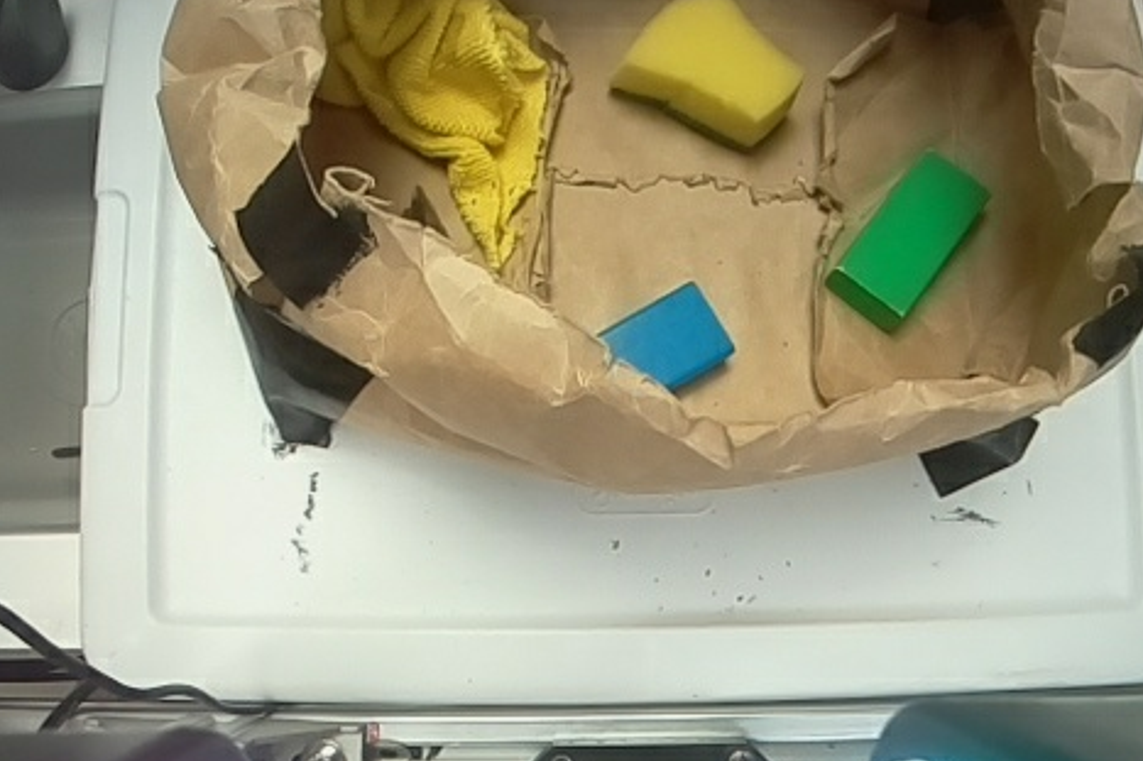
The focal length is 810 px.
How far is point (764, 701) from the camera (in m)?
0.285
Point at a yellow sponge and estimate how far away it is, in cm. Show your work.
Location: (701, 59)
Edge pixels: (646, 28), (791, 100)
Apparent size = √((791 − 646)² + (100 − 28)²) = 162 px
Real size ≈ 5.7 cm
Depth = focal length × real size ÷ apparent size = 810 × 5.7 ÷ 162 = 28.5 cm
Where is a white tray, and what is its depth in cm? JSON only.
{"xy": [358, 573], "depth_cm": 29.0}
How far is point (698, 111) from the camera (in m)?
0.288
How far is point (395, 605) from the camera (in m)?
0.289
